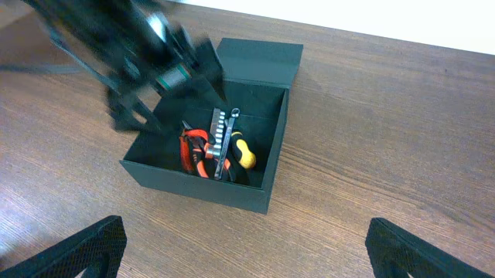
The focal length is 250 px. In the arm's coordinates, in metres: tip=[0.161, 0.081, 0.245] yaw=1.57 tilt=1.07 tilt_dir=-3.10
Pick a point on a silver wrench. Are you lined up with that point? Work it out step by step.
Silver wrench: pixel (234, 114)
Going straight down, the gripper lands: below the image
Offset right in the image ≈ -0.037 m
Offset up in the image ≈ 0.271 m
Image right, in the arm's axes = (cos(yaw), sin(yaw)) = (cos(1.57), sin(1.57)) = (0.001, 1.000)
Image up, in the arm's axes = (-sin(yaw), cos(yaw)) = (-1.000, 0.001)
Move = offset right × image right + offset up × image up = -0.037 × (0.001, 1.000) + 0.271 × (-1.000, 0.001) = (-0.271, -0.037) m
Goal = tip + move = (0.161, 0.081) + (-0.271, -0.037) = (-0.110, 0.044) m
Length of the move = √((-0.271)² + (-0.037)²) = 0.274 m
Lined up (within 0.02 m)? 0.274 ≥ 0.02, so no
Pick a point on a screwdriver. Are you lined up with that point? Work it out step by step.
Screwdriver: pixel (244, 155)
Going straight down, the gripper lands: below the image
Offset right in the image ≈ -0.018 m
Offset up in the image ≈ 0.181 m
Image right, in the arm's axes = (cos(yaw), sin(yaw)) = (cos(1.57), sin(1.57)) = (0.001, 1.000)
Image up, in the arm's axes = (-sin(yaw), cos(yaw)) = (-1.000, 0.001)
Move = offset right × image right + offset up × image up = -0.018 × (0.001, 1.000) + 0.181 × (-1.000, 0.001) = (-0.181, -0.018) m
Goal = tip + move = (0.161, 0.081) + (-0.181, -0.018) = (-0.020, 0.063) m
Length of the move = √((-0.181)² + (-0.018)²) = 0.182 m
Lined up (within 0.02 m)? 0.182 ≥ 0.02, so no
